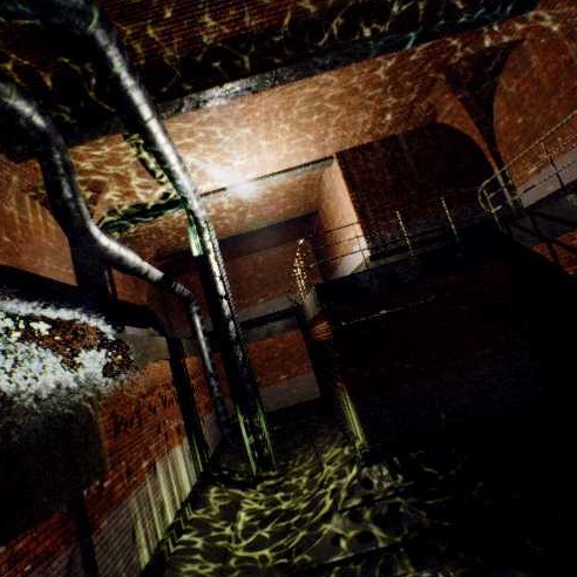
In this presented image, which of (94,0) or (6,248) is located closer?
(94,0)

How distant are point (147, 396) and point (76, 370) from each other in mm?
3179

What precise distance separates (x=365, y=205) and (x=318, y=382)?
9574mm

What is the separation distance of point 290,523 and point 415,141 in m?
12.0

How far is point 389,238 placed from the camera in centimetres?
1251

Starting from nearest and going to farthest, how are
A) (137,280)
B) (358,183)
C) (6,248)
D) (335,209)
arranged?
(6,248) → (358,183) → (335,209) → (137,280)

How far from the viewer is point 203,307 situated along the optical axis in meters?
21.9

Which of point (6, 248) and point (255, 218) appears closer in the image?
point (6, 248)

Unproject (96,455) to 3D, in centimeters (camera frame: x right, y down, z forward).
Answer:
(-314, 272, 591)

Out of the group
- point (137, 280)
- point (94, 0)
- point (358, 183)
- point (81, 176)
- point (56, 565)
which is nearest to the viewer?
point (56, 565)

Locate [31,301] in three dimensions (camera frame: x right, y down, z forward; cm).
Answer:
(-643, 33, 886)

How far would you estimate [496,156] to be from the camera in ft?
41.9

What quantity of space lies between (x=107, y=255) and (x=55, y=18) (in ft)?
14.3

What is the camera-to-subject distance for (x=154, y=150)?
8.84 metres

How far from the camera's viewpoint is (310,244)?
2271cm

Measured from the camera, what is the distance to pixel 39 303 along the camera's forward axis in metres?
9.18

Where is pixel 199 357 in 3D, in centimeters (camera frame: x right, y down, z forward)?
(-386, 296, 1597)

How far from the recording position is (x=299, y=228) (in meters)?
21.4

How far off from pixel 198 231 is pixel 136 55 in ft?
19.7

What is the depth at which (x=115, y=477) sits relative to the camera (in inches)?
248

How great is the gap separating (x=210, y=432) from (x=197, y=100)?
37.2ft

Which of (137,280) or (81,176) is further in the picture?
(137,280)

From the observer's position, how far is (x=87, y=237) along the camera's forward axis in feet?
23.6
